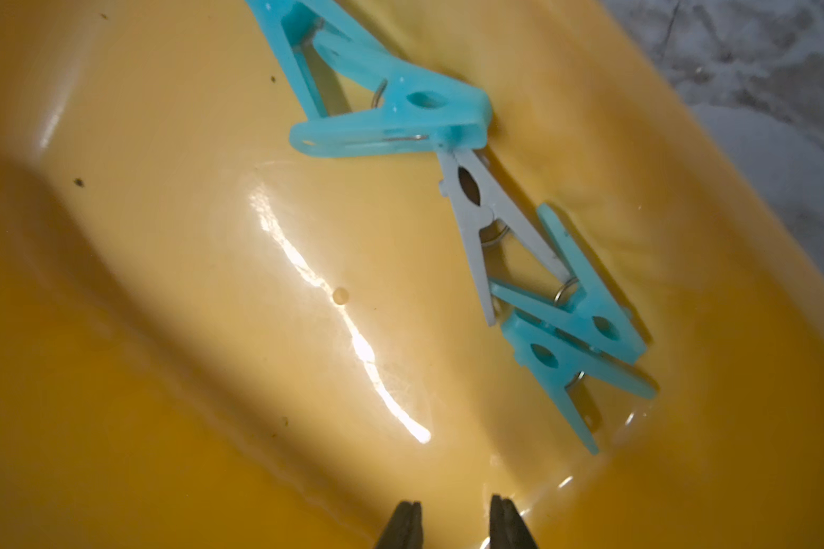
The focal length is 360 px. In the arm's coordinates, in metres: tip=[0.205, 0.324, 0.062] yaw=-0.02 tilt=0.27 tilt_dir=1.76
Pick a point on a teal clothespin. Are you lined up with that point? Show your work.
Teal clothespin: pixel (433, 113)
Going straight down, the gripper lands at: (465, 430)
Error right in the picture: about -0.009 m
Error up in the picture: about 0.098 m
Picture right, in the arm's axes = (cos(yaw), sin(yaw)) = (cos(-0.02), sin(-0.02)) = (1.000, -0.020)
Picture up, in the arm's axes = (-sin(yaw), cos(yaw)) = (0.020, 1.000)
Move = error right * picture right + error up * picture up = -0.009 * (1.000, -0.020) + 0.098 * (0.020, 1.000) = (-0.007, 0.098) m
Target = tip + move = (0.205, 0.324) + (-0.007, 0.098) = (0.198, 0.422) m
Length of the move = sqrt((-0.007)^2 + 0.098^2) = 0.098 m
Lined up (within 0.02 m)? 0.098 >= 0.02, so no
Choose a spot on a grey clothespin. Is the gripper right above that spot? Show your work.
Grey clothespin: pixel (483, 206)
Going straight down, the gripper lands at: (465, 430)
Error right in the picture: about 0.004 m
Error up in the picture: about 0.077 m
Picture right, in the arm's axes = (cos(yaw), sin(yaw)) = (cos(-0.02), sin(-0.02)) = (1.000, -0.020)
Picture up, in the arm's axes = (-sin(yaw), cos(yaw)) = (0.020, 1.000)
Move = error right * picture right + error up * picture up = 0.004 * (1.000, -0.020) + 0.077 * (0.020, 1.000) = (0.006, 0.077) m
Target = tip + move = (0.205, 0.324) + (0.006, 0.077) = (0.211, 0.401) m
Length of the move = sqrt(0.006^2 + 0.077^2) = 0.077 m
Lined up (within 0.02 m)? 0.077 >= 0.02, so no
